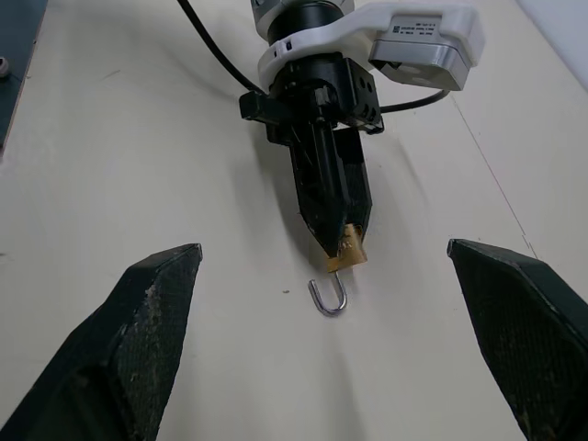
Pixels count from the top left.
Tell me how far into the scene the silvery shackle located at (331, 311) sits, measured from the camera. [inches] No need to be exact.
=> Estimated at 8 inches.
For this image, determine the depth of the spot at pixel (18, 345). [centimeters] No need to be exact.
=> I'd estimate 14 centimeters.
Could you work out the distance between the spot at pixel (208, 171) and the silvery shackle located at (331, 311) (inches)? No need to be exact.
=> About 4 inches apart.
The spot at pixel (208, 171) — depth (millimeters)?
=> Around 219 millimeters.
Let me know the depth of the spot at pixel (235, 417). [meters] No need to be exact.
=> It's roughly 0.16 meters from the lens.
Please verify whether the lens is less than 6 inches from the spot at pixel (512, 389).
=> yes
